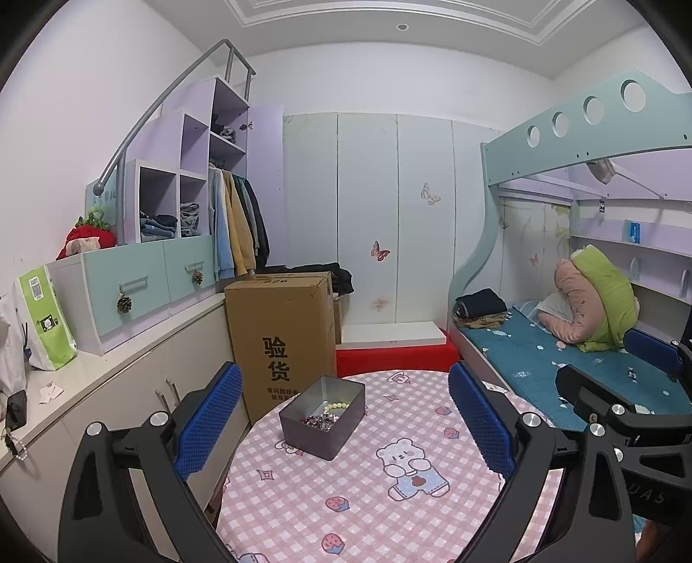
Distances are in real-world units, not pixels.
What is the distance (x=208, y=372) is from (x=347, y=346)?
32.66 inches

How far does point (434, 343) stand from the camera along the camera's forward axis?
1532mm

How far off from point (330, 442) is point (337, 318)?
3.768 feet

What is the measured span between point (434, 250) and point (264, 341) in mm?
1232

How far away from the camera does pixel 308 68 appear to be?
1441mm

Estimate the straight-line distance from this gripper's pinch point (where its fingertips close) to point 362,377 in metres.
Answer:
0.51

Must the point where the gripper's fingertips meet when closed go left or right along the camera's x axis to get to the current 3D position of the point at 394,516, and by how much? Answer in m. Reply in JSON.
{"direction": "right", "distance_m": 0.060}

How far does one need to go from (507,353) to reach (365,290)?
100.1 cm

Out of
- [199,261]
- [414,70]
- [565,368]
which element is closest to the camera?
[565,368]

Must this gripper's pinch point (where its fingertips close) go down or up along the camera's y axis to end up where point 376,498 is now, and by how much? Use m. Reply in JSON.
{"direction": "down", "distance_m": 0.247}

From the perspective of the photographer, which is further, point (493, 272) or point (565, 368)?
point (493, 272)

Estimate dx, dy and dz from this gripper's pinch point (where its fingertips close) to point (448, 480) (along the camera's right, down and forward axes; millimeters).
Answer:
(145, 239, 164)

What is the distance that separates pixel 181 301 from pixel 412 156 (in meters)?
1.58

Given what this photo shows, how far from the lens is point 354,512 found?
0.26 m

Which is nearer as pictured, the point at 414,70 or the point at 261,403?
the point at 261,403

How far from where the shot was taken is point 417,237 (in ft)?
5.63

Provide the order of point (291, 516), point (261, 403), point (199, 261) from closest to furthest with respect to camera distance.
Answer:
point (291, 516) → point (199, 261) → point (261, 403)

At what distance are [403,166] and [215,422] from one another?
5.914ft

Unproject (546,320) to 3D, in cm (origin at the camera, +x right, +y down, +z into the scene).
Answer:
(127.7, 19.5, 136.8)

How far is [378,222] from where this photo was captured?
5.587 feet

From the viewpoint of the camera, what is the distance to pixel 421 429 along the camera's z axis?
0.42 metres

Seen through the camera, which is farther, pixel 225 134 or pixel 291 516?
pixel 225 134

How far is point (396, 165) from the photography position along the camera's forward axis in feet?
5.28

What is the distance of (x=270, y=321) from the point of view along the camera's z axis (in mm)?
1095

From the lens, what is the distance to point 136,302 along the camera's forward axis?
2.194 ft

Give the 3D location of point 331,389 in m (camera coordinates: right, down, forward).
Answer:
(-0.032, 0.196, 0.507)

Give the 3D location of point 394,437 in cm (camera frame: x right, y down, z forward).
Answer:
(8.0, 25.1, 40.5)
